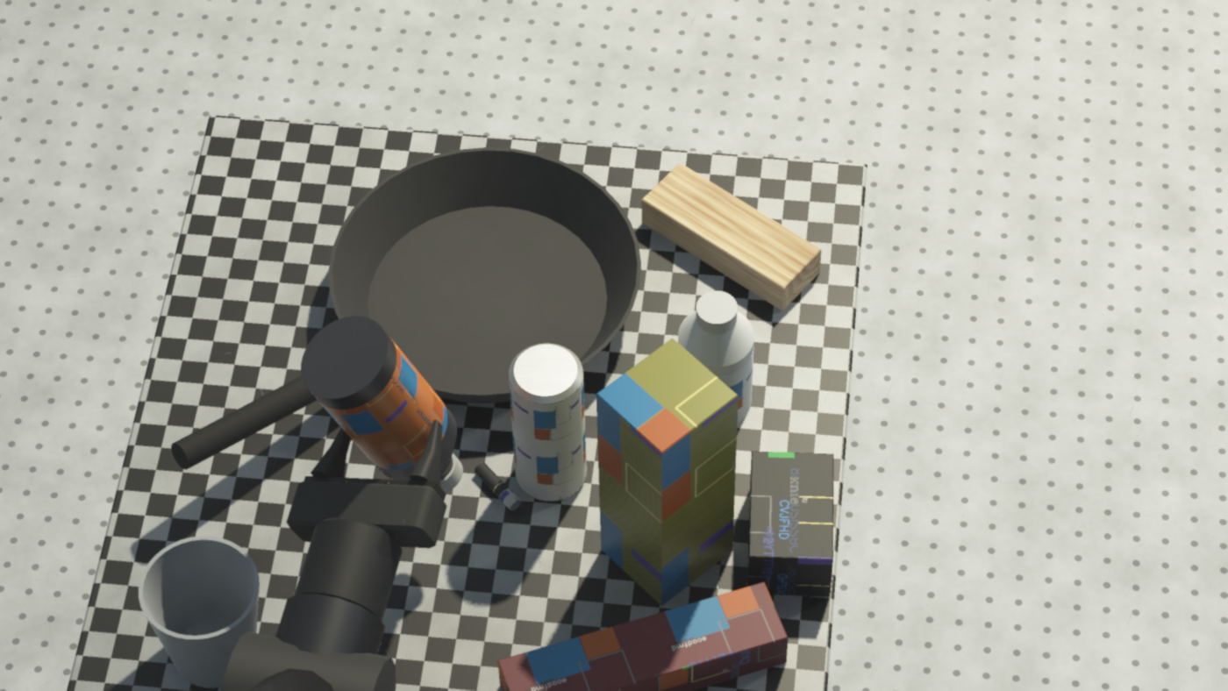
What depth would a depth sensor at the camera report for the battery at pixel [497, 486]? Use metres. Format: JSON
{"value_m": 2.21}
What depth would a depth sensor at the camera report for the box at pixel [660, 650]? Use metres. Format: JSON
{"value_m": 2.09}
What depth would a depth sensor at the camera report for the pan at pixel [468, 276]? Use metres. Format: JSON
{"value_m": 2.33}
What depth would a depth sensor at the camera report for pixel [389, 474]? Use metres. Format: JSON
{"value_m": 2.08}
